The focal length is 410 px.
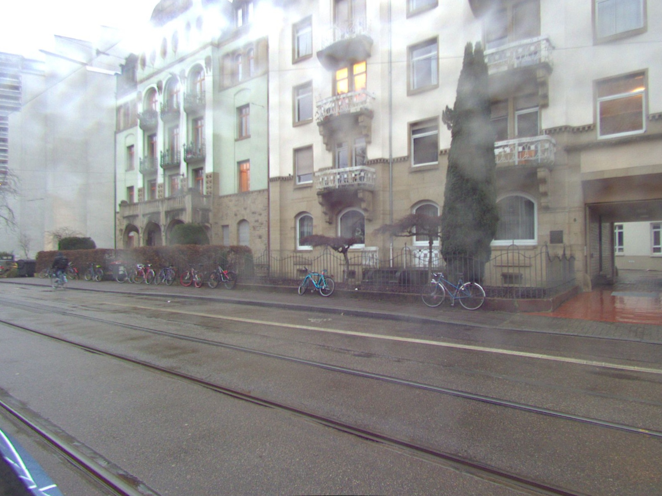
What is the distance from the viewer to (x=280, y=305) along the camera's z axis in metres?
12.5

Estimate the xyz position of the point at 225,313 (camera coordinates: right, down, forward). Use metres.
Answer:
(-2.88, 1.73, 11.36)

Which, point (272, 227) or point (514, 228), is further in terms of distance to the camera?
point (272, 227)

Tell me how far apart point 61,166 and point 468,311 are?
50.4 m

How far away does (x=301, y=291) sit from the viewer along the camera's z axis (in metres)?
14.7

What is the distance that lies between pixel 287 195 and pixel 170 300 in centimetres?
1083

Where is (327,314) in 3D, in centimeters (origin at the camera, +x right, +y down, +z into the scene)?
(-9, 173, 1107)

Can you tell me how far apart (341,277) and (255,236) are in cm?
736

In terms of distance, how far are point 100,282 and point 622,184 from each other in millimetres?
26572

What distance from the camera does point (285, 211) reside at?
23.9 metres

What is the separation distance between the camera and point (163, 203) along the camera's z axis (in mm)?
28270

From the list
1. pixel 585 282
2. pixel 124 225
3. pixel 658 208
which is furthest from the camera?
pixel 124 225

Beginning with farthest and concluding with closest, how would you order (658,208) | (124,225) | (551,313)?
(124,225) > (658,208) > (551,313)

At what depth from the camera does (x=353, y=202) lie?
20.4 meters

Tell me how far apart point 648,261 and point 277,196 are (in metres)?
29.5

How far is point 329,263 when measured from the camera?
838 inches

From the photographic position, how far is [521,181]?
50.5 ft

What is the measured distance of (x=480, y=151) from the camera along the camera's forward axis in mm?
11441

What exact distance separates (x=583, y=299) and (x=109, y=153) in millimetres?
43407

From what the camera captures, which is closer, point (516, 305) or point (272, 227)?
point (516, 305)

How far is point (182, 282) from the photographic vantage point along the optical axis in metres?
19.5

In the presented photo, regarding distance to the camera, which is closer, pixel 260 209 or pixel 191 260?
pixel 191 260

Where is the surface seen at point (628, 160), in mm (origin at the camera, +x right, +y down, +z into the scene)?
(9879, -2827, 13442)
